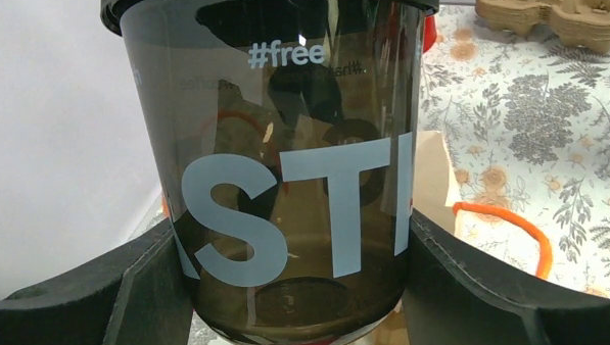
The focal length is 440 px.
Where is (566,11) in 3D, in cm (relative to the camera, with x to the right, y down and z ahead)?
(36.5, -22.4, 59.5)

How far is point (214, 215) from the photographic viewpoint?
0.332 ft

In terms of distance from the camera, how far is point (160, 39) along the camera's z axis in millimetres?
91

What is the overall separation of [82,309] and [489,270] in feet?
0.241

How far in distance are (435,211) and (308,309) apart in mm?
171

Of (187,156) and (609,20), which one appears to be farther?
(609,20)

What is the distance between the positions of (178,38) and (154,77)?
1.2 centimetres

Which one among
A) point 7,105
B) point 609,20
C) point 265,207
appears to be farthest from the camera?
point 609,20

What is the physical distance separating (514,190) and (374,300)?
485mm

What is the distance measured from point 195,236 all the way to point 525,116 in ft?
1.923

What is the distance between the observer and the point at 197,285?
113 mm

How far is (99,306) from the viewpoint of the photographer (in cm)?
7.2

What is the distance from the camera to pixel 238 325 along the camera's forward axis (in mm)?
110

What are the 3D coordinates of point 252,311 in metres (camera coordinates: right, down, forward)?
(-0.012, 0.033, 0.107)

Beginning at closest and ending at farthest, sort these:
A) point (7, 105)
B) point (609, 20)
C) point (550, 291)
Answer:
point (550, 291), point (7, 105), point (609, 20)

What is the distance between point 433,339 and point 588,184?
50.5cm

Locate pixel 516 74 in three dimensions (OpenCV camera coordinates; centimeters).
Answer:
(30.8, -14.4, 62.9)

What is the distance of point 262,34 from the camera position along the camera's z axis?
0.278 feet

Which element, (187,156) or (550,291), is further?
(187,156)

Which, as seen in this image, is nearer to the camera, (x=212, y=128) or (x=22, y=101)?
(x=212, y=128)

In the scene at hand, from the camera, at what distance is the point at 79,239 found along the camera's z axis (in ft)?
2.070

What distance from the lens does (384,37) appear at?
0.092m

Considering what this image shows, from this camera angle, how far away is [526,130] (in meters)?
0.574
